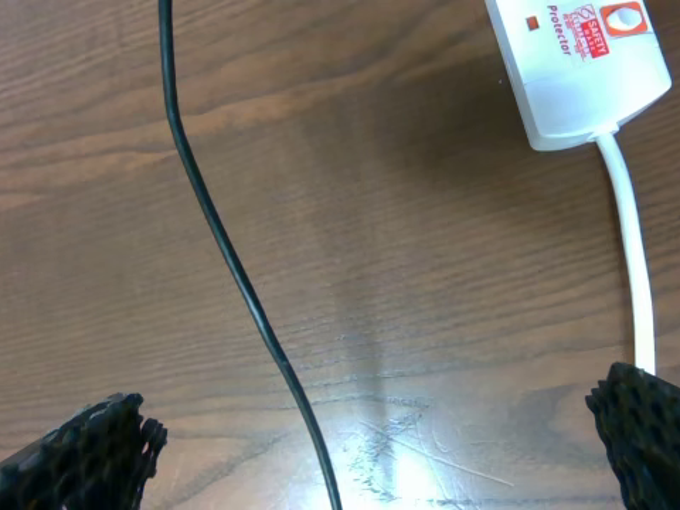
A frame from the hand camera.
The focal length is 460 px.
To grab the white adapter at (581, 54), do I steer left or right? right
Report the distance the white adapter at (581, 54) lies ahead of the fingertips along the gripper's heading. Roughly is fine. roughly 16 centimeters
